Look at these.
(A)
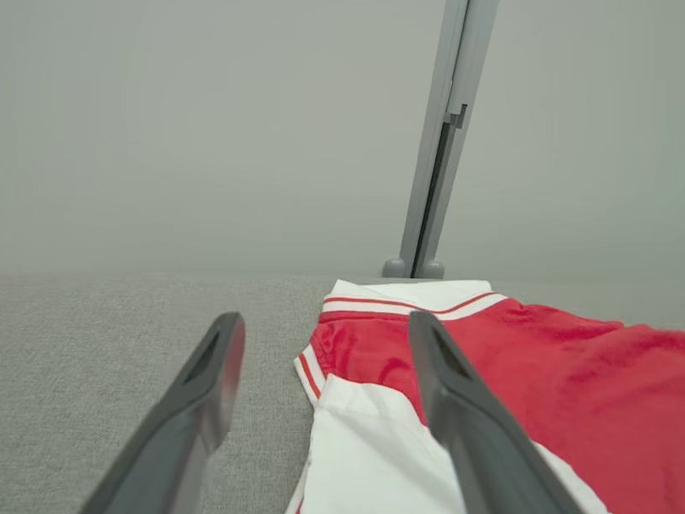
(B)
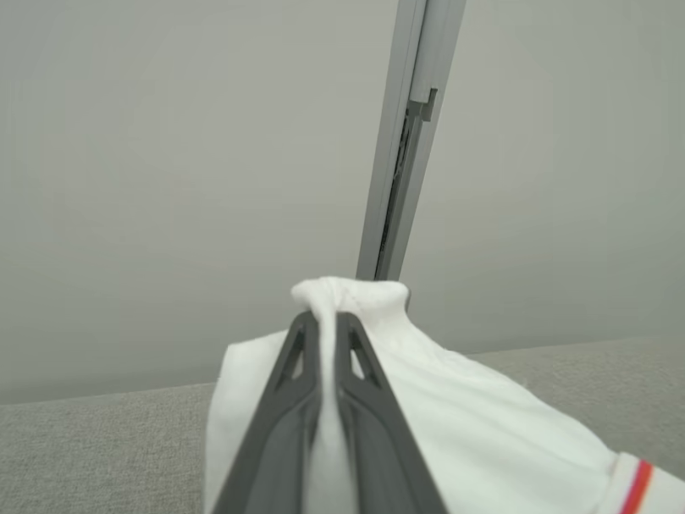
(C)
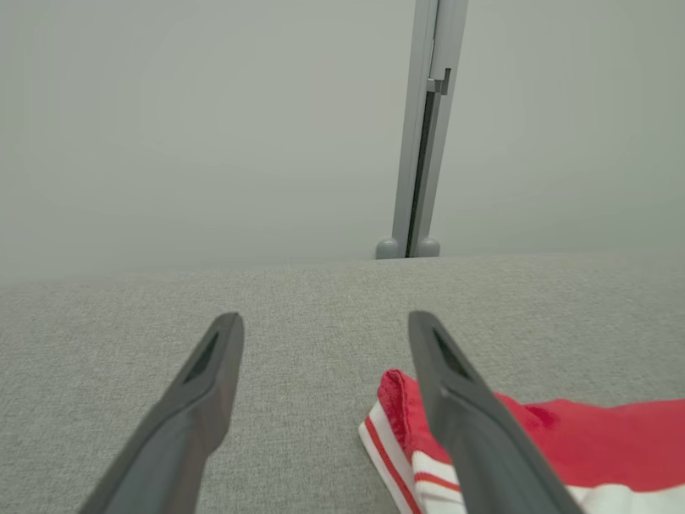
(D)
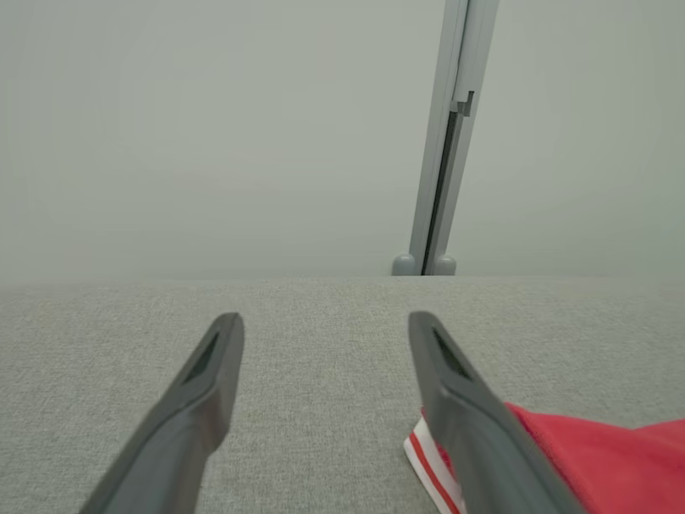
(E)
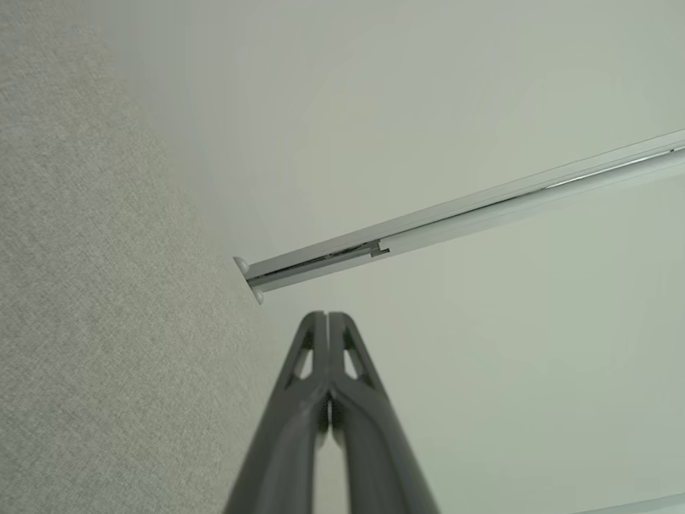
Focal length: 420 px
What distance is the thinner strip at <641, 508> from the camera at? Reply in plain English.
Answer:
About 1122 mm from the camera.
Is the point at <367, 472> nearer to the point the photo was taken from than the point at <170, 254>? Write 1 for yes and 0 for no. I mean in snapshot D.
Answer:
1
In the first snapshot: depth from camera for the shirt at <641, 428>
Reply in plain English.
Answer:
238 mm, roughly.
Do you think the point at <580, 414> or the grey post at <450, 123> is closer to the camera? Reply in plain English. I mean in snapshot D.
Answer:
Going with the point at <580, 414>.
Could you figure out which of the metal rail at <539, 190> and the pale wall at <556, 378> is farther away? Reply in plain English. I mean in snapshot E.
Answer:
The pale wall is the farther one.
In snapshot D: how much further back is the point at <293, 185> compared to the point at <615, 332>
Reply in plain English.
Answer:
Roughly 362 mm farther from the camera.
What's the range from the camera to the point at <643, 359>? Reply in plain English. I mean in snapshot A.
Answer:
Approximately 295 mm.
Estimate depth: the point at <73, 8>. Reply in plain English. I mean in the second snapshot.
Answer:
Around 375 mm.
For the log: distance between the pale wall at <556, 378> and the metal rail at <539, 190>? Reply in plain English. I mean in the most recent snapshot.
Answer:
My estimate is 460 mm.
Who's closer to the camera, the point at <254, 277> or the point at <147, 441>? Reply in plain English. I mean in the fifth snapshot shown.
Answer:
Should be the point at <147, 441>.
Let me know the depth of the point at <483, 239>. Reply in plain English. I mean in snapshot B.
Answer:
Approximately 615 mm.
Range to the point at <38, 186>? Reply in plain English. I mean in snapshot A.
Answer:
Estimated at 653 mm.
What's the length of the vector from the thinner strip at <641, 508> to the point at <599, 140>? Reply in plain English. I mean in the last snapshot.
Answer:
About 1111 mm.
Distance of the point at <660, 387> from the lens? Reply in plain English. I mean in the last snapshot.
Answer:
It's 942 mm away.
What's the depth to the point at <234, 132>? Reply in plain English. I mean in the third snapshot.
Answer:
I'd estimate 627 mm.
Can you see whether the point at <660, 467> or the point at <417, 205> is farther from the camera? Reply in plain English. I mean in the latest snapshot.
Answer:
The point at <660, 467>, I'd say.
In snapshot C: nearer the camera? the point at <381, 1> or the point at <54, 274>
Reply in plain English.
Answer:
The point at <381, 1>, I think.
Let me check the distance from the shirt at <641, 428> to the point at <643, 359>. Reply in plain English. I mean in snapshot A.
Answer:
Straight line: 76 mm.
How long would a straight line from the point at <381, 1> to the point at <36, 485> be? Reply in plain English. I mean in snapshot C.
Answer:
About 632 mm apart.
